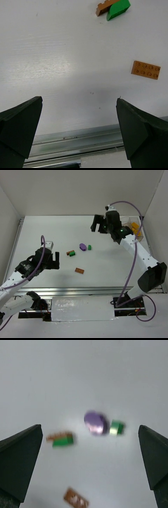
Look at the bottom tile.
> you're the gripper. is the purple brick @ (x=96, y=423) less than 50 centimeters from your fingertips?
Yes.
